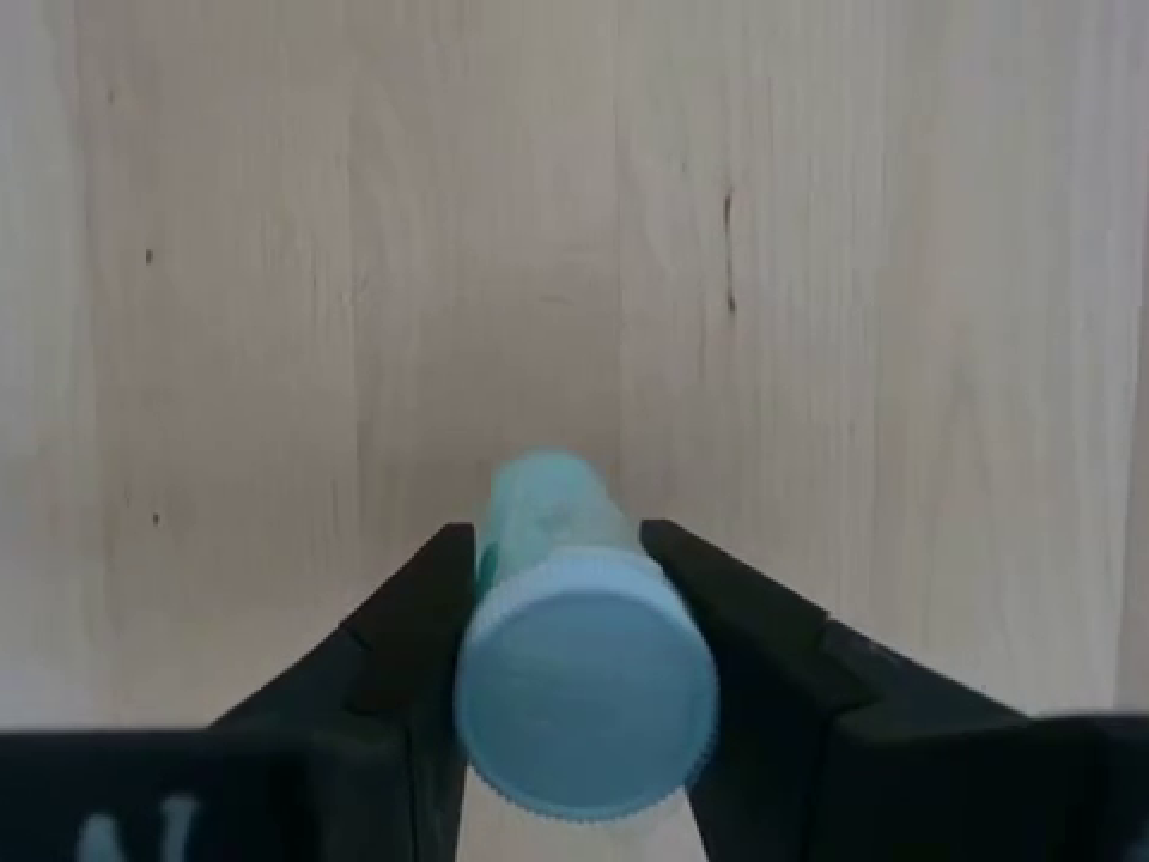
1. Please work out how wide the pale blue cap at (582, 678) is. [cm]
2.5 centimetres
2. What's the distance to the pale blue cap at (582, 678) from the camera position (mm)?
74 millimetres
